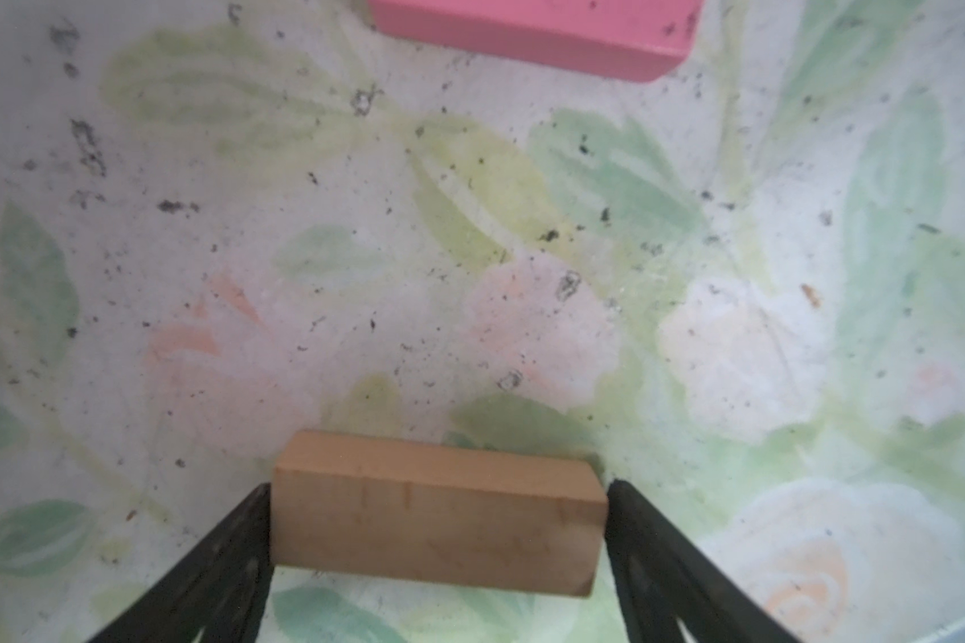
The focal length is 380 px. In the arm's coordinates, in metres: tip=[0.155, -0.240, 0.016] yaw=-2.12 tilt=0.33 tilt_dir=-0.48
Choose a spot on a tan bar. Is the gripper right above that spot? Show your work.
Tan bar: pixel (438, 521)
Where the gripper would land: (442, 511)
Error right in the picture ≈ -0.001 m
Error up in the picture ≈ 0.004 m
Picture right, in the arm's axes = (cos(yaw), sin(yaw)) = (cos(-2.12), sin(-2.12)) = (-0.522, -0.853)
Picture up, in the arm's axes = (-sin(yaw), cos(yaw)) = (0.853, -0.522)
Move = error right · picture right + error up · picture up = -0.001 · (-0.522, -0.853) + 0.004 · (0.853, -0.522) = (0.004, -0.001) m
New position = tip + move = (0.155, -0.240) + (0.004, -0.001) = (0.159, -0.241) m
Length of the move = √(0.004² + (-0.001)²) = 0.004 m
Lined up (within 0.02 m)? 0.004 < 0.02, so yes
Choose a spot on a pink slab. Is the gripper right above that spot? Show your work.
Pink slab: pixel (540, 13)
Where the gripper would land: (442, 511)
Error right in the picture ≈ 0.017 m
Error up in the picture ≈ 0.100 m
Picture right, in the arm's axes = (cos(yaw), sin(yaw)) = (cos(-2.12), sin(-2.12)) = (-0.522, -0.853)
Picture up, in the arm's axes = (-sin(yaw), cos(yaw)) = (0.853, -0.522)
Move = error right · picture right + error up · picture up = 0.017 · (-0.522, -0.853) + 0.100 · (0.853, -0.522) = (0.076, -0.067) m
New position = tip + move = (0.155, -0.240) + (0.076, -0.067) = (0.231, -0.307) m
Length of the move = √(0.076² + (-0.067)²) = 0.101 m
Lined up (within 0.02 m)? 0.101 ≥ 0.02, so no
